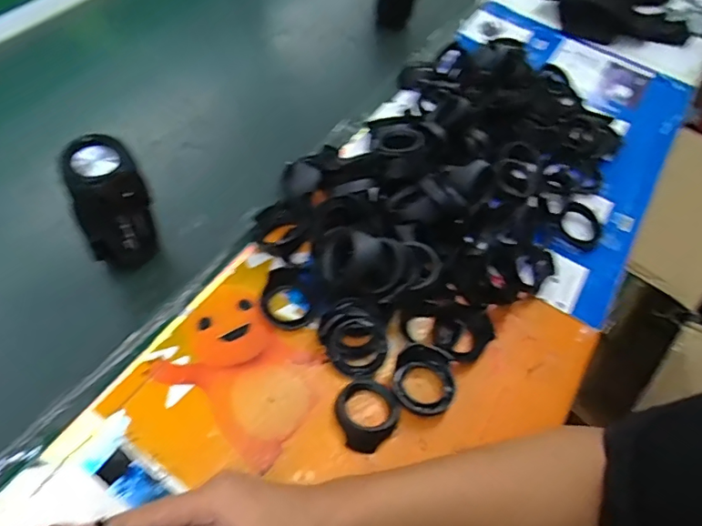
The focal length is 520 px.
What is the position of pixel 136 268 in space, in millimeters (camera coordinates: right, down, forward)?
(-236, 6, 568)

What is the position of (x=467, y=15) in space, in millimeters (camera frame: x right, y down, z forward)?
(204, -432, 907)

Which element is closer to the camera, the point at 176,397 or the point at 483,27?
the point at 176,397

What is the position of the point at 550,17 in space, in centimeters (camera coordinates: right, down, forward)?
(37.0, -45.5, 96.4)

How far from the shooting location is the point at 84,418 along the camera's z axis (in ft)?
1.516

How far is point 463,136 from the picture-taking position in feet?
2.120

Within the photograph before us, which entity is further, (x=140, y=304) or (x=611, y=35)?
(x=611, y=35)

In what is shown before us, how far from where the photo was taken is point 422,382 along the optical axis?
518 millimetres

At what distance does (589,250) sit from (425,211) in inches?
9.01

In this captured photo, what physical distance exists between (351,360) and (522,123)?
16.13 inches

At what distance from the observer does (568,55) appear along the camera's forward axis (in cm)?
86.2

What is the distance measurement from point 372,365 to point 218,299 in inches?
6.98

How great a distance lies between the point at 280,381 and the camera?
49.9 cm

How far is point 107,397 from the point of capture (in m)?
0.472

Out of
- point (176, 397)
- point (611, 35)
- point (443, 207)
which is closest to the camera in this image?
point (176, 397)

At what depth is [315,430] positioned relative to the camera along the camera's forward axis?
1.579 ft

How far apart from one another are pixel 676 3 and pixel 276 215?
3.150 ft

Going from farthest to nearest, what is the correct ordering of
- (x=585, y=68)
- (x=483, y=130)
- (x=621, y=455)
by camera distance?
(x=585, y=68) → (x=483, y=130) → (x=621, y=455)

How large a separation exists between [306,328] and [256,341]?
0.170 feet

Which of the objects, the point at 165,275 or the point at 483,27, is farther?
the point at 483,27

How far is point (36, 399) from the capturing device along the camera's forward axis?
0.862 m

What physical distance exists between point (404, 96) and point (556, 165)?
0.233m

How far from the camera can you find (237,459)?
0.460m
